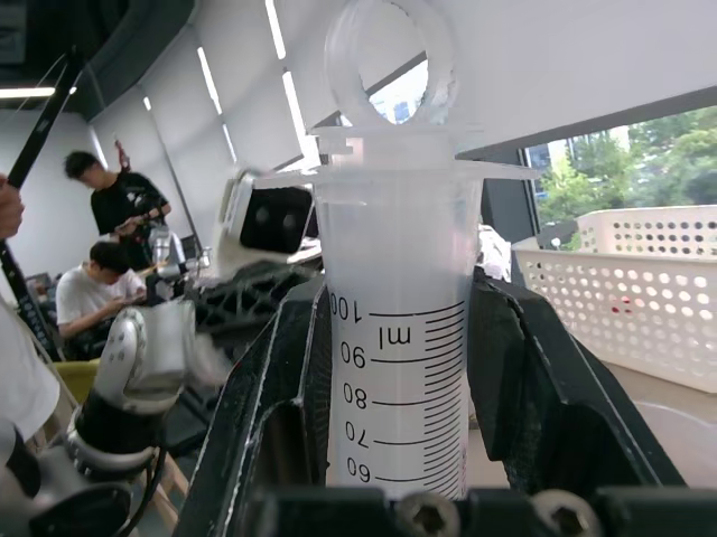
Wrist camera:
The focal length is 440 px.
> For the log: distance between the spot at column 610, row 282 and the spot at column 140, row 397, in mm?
431 mm
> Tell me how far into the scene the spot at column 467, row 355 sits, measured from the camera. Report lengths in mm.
98 mm
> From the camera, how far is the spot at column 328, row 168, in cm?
8 cm
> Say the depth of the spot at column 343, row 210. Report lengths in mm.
87 mm
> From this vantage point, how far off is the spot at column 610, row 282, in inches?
17 in
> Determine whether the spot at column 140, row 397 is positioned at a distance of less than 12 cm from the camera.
no
